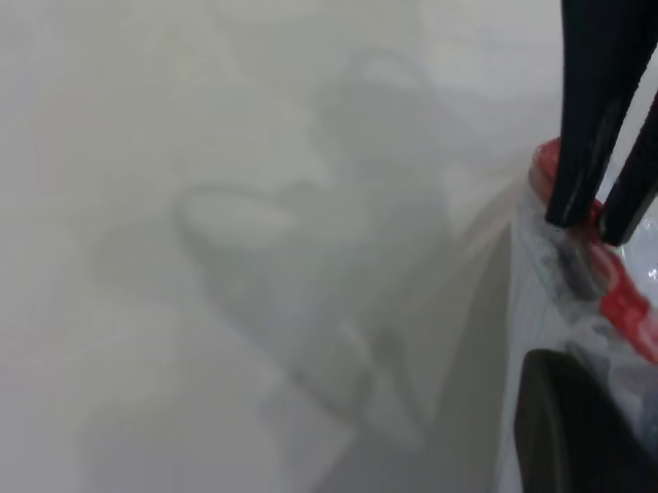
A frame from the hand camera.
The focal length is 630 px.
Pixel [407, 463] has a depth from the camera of 0.238m.
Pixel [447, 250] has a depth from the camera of 0.307m.
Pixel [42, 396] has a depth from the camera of 0.216m.
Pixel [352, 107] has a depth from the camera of 0.349m.
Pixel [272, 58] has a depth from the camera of 0.356m.
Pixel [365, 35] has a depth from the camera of 0.394m.
